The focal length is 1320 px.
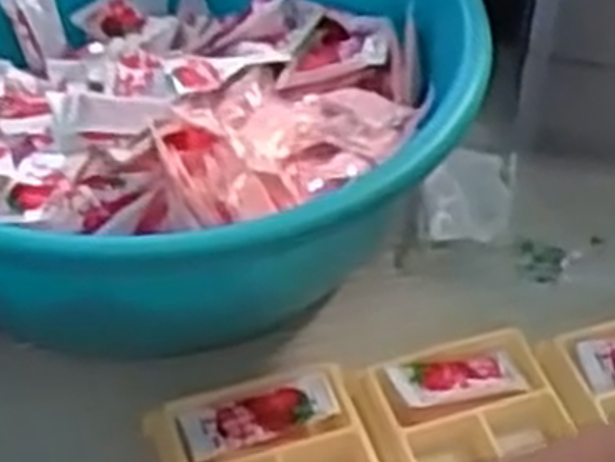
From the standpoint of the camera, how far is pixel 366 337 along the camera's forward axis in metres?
0.559

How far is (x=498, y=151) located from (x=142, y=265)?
238mm

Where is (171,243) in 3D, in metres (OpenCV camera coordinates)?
(-0.045, 0.004, 0.449)

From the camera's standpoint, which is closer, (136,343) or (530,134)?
(136,343)

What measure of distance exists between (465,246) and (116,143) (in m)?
0.158

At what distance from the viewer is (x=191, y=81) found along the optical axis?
57.3 centimetres

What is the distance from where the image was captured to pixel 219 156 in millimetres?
522

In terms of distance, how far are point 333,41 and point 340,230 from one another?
161 mm

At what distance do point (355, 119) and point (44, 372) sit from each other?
0.528 ft

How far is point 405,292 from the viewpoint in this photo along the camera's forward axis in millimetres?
579

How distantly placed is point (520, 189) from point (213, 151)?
0.594 feet

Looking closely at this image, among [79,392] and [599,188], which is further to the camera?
[599,188]

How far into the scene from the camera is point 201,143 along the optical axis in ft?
1.727

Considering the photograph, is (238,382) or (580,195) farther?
(580,195)

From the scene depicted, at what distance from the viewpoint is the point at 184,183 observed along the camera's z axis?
0.504 m

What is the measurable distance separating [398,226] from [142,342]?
4.88 inches

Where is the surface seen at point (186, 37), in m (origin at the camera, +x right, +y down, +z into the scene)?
(-0.056, -0.090, 0.618)

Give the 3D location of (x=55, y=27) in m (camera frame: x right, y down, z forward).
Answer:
(-0.124, -0.101, 0.666)

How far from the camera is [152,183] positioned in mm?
506

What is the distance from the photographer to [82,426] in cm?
53.0

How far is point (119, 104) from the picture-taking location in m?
0.555
